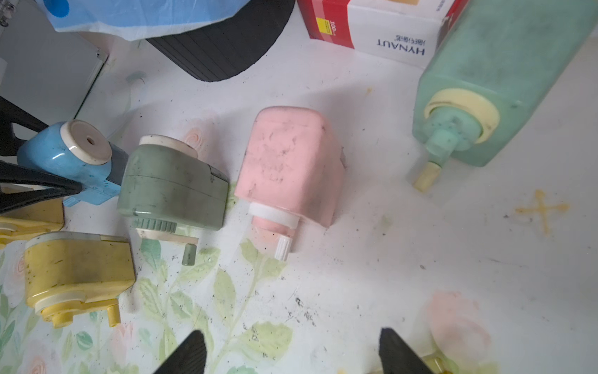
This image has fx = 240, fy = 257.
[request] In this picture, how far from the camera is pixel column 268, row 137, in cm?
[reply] about 15.2 centimeters
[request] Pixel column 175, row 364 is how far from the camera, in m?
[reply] about 0.067 meters
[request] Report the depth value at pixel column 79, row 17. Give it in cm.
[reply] about 20.3 centimeters
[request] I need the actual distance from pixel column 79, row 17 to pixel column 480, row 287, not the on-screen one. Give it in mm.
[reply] about 366 millimeters
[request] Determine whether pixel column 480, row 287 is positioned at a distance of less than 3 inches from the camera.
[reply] no
